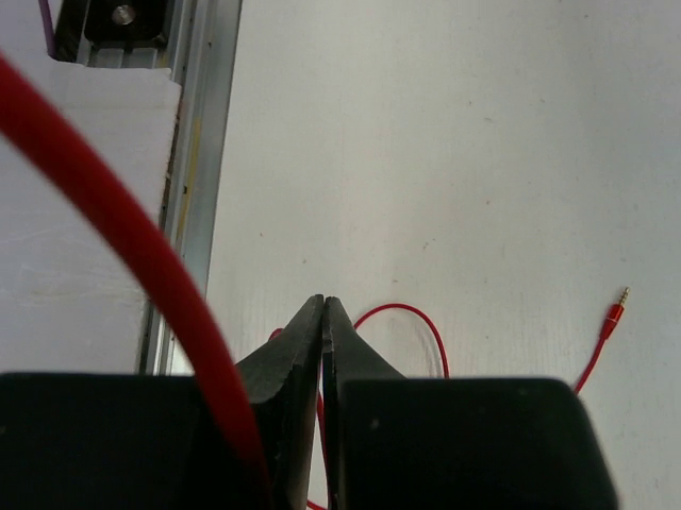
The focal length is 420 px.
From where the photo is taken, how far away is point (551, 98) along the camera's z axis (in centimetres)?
31.8

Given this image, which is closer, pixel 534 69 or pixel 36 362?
pixel 36 362

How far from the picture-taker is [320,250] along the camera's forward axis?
11.88 inches

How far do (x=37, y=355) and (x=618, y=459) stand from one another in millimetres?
398

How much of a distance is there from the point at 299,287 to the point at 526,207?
173mm

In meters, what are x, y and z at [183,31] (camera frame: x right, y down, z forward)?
(-0.136, -0.199, 0.357)

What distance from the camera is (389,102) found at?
0.325 m

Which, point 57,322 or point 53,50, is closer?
point 57,322

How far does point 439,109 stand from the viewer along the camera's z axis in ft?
1.054

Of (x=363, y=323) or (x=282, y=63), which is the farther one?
(x=282, y=63)

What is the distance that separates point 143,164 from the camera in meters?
0.325

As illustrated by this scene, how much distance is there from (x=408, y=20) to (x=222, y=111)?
170 millimetres

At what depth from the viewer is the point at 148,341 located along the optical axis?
29.7cm

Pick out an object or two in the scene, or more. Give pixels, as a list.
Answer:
- cable [116,234]

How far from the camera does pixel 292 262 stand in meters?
0.301

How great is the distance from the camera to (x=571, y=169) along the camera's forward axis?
304 mm

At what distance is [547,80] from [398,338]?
232 millimetres

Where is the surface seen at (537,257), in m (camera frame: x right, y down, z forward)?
(0.138, -0.002, 0.291)
